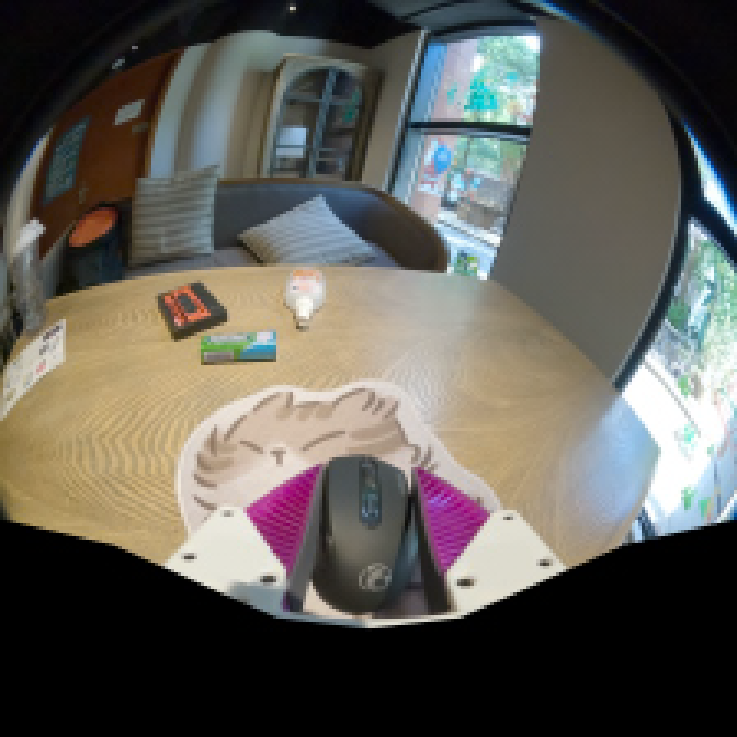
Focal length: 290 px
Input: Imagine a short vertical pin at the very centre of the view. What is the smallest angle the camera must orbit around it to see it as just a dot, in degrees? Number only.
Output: 51
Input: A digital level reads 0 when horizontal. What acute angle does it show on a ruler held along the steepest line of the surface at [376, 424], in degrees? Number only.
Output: 1
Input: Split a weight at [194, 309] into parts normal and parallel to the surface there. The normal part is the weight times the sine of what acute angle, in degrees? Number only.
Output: 89
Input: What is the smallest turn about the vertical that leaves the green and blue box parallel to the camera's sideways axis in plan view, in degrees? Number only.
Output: 18
